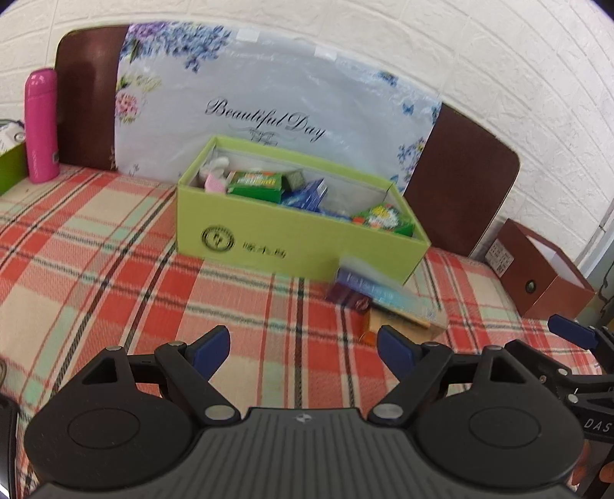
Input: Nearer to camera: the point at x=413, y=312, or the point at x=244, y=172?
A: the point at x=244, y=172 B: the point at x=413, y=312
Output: B
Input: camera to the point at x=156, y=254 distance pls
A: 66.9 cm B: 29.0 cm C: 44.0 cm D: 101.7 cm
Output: B
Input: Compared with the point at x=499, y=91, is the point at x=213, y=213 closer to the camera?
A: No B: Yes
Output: B
